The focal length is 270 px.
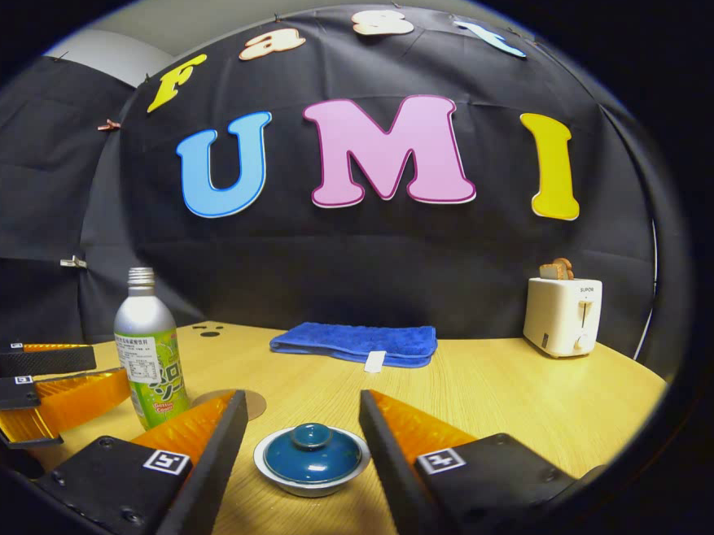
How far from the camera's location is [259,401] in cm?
29.8

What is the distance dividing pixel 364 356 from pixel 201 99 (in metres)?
1.015

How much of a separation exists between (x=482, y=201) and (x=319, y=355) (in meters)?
0.530

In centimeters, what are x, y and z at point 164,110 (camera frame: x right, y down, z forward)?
(-68.2, -72.3, 62.6)

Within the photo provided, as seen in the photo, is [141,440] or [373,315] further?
[373,315]

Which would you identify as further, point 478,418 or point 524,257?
point 524,257

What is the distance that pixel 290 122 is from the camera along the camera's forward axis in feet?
1.888

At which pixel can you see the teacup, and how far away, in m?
[311,461], 0.122 m

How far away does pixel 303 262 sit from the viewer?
65.5cm

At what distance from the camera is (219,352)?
50.3 cm

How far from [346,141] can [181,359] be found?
67.8 cm

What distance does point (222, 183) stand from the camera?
0.641m

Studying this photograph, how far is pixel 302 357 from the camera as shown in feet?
1.665

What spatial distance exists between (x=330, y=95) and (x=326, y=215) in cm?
37.6

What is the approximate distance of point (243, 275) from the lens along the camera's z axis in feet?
2.287

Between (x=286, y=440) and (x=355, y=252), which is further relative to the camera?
(x=355, y=252)

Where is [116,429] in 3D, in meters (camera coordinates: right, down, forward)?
(-0.256, 0.210, 0.139)

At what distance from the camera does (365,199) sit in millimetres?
589
